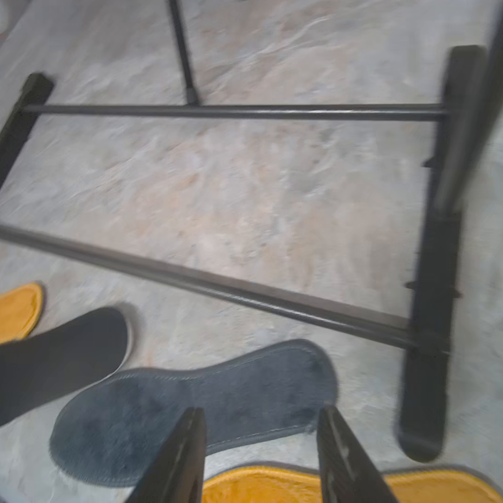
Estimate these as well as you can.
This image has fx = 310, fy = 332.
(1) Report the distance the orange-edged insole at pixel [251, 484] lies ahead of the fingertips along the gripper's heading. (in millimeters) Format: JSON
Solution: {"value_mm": 68}
